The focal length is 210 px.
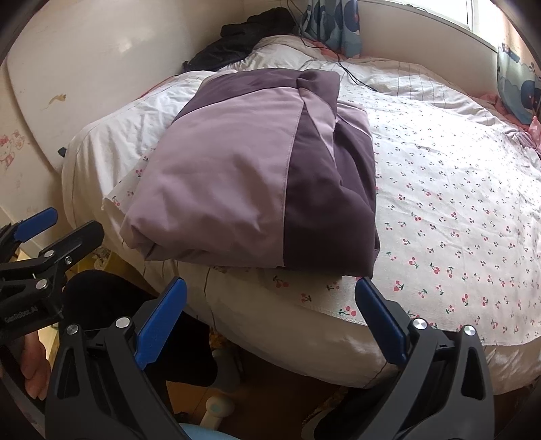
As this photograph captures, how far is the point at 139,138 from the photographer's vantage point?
0.341m

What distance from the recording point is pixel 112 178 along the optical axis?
1.035 ft

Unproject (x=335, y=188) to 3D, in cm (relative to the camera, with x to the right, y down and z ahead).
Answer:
(4.7, -2.3, 14.0)

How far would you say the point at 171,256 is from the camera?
19.3 centimetres

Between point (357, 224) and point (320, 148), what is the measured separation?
66mm

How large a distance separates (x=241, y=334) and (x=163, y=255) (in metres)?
0.131

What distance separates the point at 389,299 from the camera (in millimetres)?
173

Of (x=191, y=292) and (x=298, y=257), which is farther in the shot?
(x=191, y=292)

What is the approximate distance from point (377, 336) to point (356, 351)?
11.5cm

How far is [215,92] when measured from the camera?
0.724 ft

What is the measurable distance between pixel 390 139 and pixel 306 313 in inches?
14.45

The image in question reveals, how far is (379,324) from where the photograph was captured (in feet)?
0.245

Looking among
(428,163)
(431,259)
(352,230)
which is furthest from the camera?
(428,163)

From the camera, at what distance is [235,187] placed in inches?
5.93

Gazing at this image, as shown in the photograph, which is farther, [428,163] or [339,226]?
[428,163]

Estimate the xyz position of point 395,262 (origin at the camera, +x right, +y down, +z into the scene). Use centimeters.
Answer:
(14.0, 4.7, 19.5)

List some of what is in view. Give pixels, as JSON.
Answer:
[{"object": "cherry-print sheet", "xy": [456, 203]}]

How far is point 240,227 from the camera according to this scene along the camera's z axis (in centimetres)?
14.5
